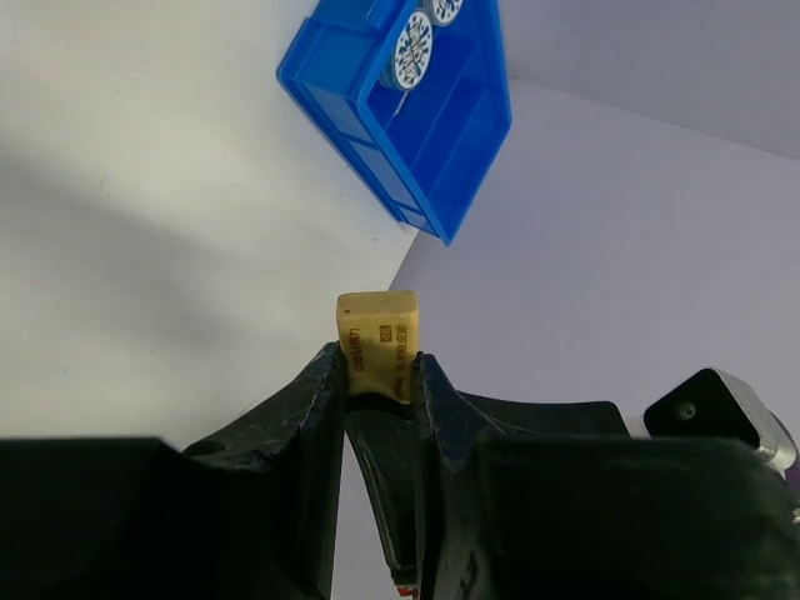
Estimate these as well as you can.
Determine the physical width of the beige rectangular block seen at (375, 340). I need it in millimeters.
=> 21
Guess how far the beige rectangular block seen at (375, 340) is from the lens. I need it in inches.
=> 5.3
